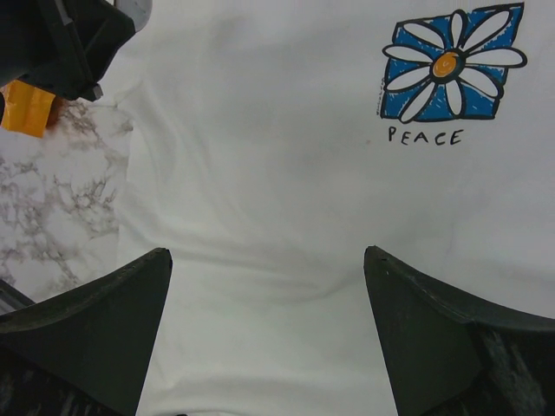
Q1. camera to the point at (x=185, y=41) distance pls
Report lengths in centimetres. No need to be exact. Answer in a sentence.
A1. From the viewpoint of this photo, the point at (x=185, y=41) is 36 cm away.

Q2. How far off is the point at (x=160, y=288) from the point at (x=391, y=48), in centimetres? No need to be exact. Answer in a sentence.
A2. The vector from the point at (x=391, y=48) to the point at (x=160, y=288) has a length of 22 cm.

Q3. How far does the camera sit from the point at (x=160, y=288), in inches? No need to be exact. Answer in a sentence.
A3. In this image, the depth of the point at (x=160, y=288) is roughly 5 in.

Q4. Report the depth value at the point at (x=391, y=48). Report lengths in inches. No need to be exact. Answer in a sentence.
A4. The depth of the point at (x=391, y=48) is 9 in.

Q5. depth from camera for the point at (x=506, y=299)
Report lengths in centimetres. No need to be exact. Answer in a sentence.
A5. In camera coordinates, the point at (x=506, y=299) has a depth of 20 cm.

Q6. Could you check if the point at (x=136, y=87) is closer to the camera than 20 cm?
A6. Nope.

